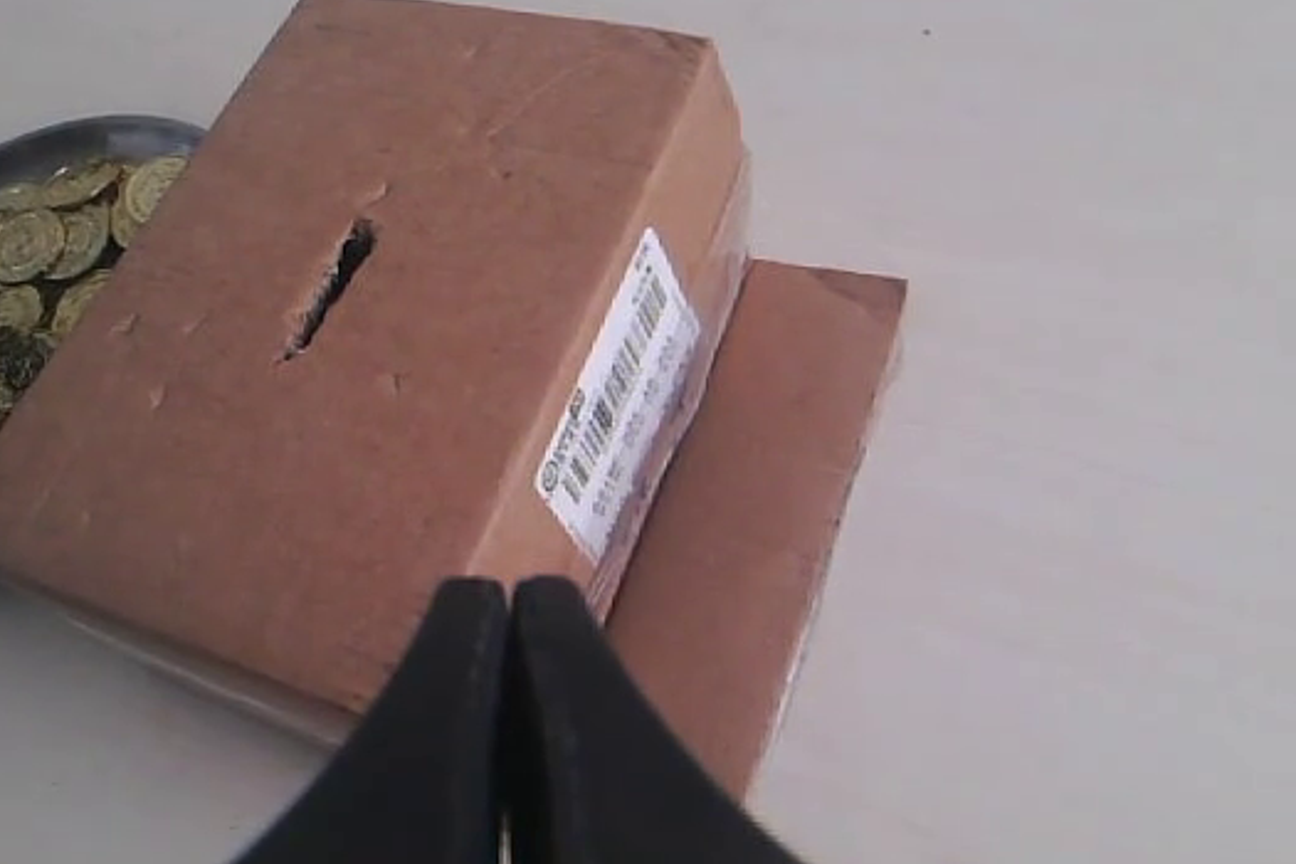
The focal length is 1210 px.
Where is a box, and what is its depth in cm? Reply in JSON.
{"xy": [393, 354], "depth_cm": 29.0}
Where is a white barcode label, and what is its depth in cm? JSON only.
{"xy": [640, 354], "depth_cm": 30.7}
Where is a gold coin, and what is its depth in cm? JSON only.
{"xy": [30, 240], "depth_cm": 48.5}
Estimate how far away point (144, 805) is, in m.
0.357
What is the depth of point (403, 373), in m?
0.286
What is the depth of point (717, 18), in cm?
47.6
